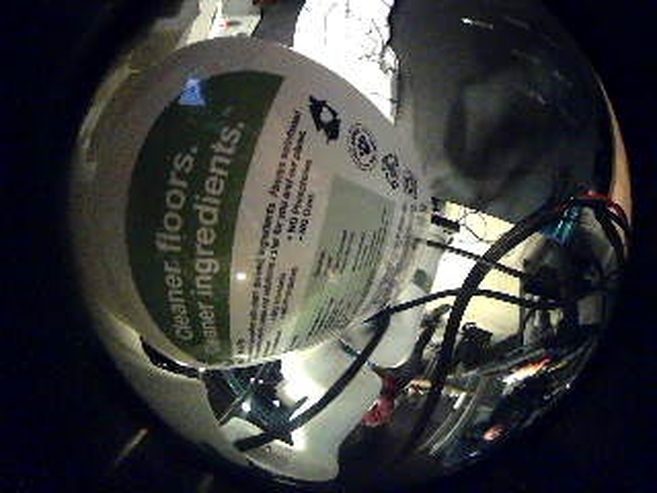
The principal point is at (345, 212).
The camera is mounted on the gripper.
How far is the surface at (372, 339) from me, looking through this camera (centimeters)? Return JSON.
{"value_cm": 18.8}
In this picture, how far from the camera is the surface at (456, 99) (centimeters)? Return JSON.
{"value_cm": 16.9}
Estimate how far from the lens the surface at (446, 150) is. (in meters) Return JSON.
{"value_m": 0.216}
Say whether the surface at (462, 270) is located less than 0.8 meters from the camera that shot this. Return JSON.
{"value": false}
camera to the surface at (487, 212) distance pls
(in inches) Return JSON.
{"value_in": 8.2}
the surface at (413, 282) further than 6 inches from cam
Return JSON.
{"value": true}
